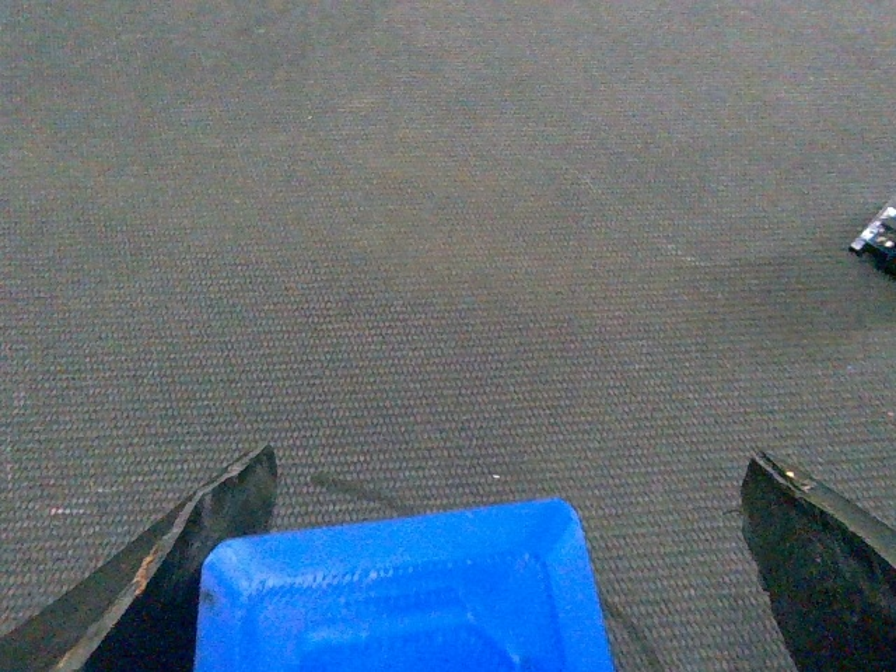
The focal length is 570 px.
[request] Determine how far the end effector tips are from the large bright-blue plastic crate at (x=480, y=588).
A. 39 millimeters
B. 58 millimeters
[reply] A.
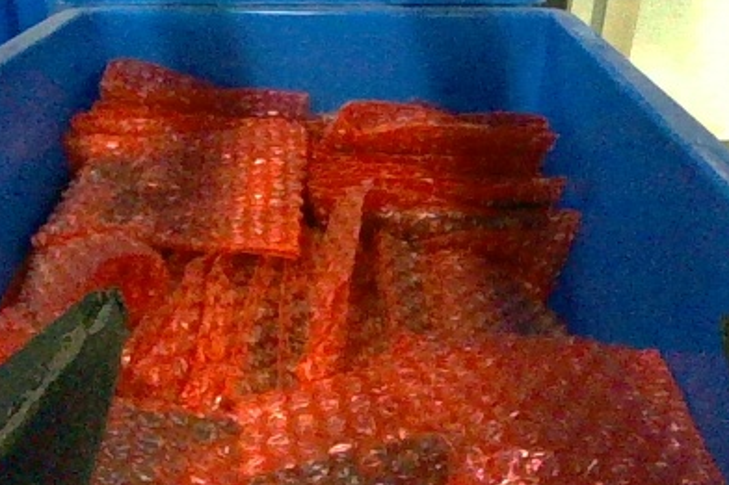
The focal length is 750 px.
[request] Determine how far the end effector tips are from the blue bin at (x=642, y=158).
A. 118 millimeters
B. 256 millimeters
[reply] B.
